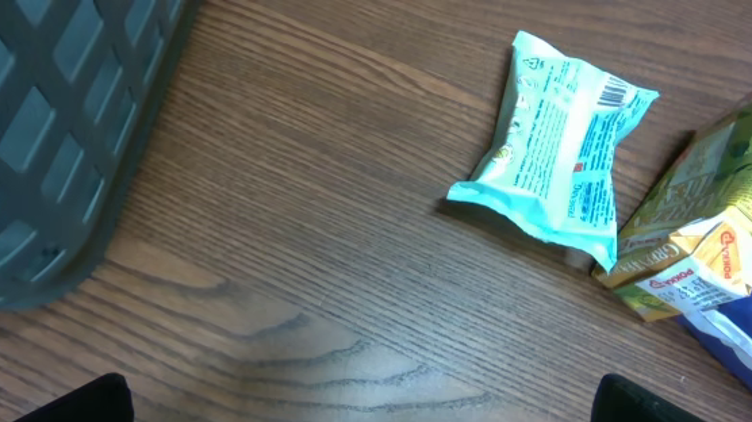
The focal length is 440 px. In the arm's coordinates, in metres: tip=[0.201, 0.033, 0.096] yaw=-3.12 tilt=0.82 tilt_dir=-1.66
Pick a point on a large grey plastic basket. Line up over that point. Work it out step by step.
Large grey plastic basket: pixel (48, 69)
Going straight down, the gripper lands at: (324, 404)
Error right in the image ~ -0.085 m
Error up in the image ~ 0.087 m
Image right, in the arm's axes = (cos(yaw), sin(yaw)) = (cos(-3.12), sin(-3.12)) = (-1.000, -0.022)
Image up, in the arm's axes = (-sin(yaw), cos(yaw)) = (0.022, -1.000)
Move = error right * image right + error up * image up = -0.085 * (-1.000, -0.022) + 0.087 * (0.022, -1.000) = (0.087, -0.085) m
Goal = tip + move = (0.201, 0.033) + (0.087, -0.085) = (0.288, -0.052) m
Distance to move = sqrt(0.087**2 + (-0.085)**2) = 0.122 m
Lined up before moving (within 0.02 m)? 0.122 >= 0.02, so no
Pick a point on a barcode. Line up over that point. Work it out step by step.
Barcode: pixel (613, 95)
Going straight down, the gripper lands at: (324, 404)
Error right in the image ~ 0.151 m
Error up in the image ~ 0.159 m
Image right, in the arm's axes = (cos(yaw), sin(yaw)) = (cos(-3.12), sin(-3.12)) = (-1.000, -0.022)
Image up, in the arm's axes = (-sin(yaw), cos(yaw)) = (0.022, -1.000)
Move = error right * image right + error up * image up = 0.151 * (-1.000, -0.022) + 0.159 * (0.022, -1.000) = (-0.148, -0.162) m
Goal = tip + move = (0.201, 0.033) + (-0.148, -0.162) = (0.053, -0.129) m
Distance to move = sqrt((-0.148)**2 + (-0.162)**2) = 0.219 m
Lined up before moving (within 0.02 m)? 0.219 >= 0.02, so no
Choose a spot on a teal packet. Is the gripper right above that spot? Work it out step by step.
Teal packet: pixel (574, 108)
Going straight down, the gripper lands at: (324, 404)
Error right in the image ~ 0.127 m
Error up in the image ~ 0.149 m
Image right, in the arm's axes = (cos(yaw), sin(yaw)) = (cos(-3.12), sin(-3.12)) = (-1.000, -0.022)
Image up, in the arm's axes = (-sin(yaw), cos(yaw)) = (0.022, -1.000)
Move = error right * image right + error up * image up = 0.127 * (-1.000, -0.022) + 0.149 * (0.022, -1.000) = (-0.124, -0.152) m
Goal = tip + move = (0.201, 0.033) + (-0.124, -0.152) = (0.077, -0.119) m
Distance to move = sqrt((-0.124)**2 + (-0.152)**2) = 0.196 m
Lined up (within 0.02 m)? 0.196 >= 0.02, so no
